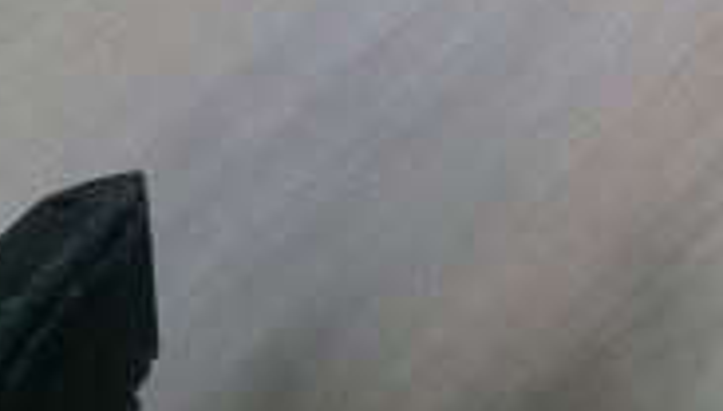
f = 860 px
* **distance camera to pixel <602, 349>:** 127mm
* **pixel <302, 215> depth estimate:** 135mm
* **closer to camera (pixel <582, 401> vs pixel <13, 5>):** Pixel <582, 401>
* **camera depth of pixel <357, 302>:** 131mm
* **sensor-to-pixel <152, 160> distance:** 140mm
